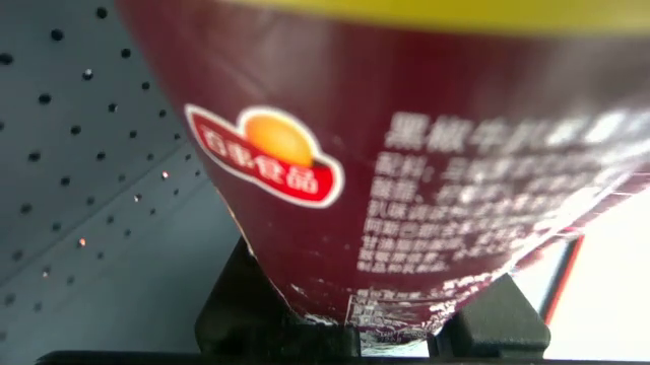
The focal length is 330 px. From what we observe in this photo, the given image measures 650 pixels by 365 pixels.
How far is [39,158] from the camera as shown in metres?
0.183

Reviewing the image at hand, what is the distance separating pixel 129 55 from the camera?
0.195 m
